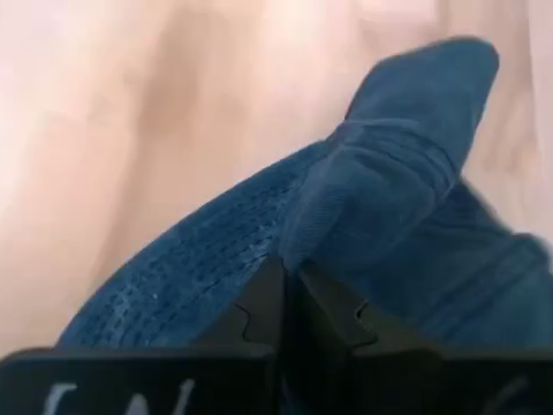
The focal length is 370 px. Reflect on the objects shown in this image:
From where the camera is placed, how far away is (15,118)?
0.524 feet

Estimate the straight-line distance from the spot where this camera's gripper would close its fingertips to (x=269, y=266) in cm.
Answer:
1.6

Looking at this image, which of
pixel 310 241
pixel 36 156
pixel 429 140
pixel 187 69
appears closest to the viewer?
pixel 310 241

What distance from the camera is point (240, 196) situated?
127 millimetres

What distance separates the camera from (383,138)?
0.131m

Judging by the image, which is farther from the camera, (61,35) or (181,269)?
(61,35)

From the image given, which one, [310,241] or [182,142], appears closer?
[310,241]

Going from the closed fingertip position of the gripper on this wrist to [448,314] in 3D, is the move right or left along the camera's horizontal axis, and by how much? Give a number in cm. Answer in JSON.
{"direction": "right", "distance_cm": 6.0}

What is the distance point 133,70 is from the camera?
174mm

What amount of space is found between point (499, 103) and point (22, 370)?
0.220 metres

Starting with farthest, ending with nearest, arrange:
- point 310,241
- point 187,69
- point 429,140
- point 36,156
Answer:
point 187,69 → point 36,156 → point 429,140 → point 310,241

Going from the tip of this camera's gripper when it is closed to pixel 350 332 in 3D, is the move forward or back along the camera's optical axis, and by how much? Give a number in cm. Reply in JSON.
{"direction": "back", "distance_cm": 4.6}

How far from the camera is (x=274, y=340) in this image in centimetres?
6.2

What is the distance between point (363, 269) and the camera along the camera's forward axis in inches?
5.02

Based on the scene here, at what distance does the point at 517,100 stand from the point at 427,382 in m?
0.203

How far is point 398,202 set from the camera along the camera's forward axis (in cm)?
12.4

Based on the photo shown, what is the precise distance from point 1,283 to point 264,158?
11.9cm

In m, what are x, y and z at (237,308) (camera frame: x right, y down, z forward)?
(-0.008, 0.020, 0.073)

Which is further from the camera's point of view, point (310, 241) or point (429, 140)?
point (429, 140)

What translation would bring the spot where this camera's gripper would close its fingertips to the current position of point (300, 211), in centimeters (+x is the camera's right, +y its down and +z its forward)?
(0.3, -1.9, 0.6)

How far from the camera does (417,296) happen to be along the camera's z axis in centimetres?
13.9

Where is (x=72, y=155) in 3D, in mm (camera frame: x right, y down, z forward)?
(-90, -23, 158)

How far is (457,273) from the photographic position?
0.488 ft

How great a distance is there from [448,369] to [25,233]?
16.3cm

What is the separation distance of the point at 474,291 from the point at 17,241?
0.601ft

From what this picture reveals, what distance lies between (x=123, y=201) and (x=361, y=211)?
0.324 feet

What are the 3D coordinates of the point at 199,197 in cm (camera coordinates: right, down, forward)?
(-3.3, -0.4, 16.0)
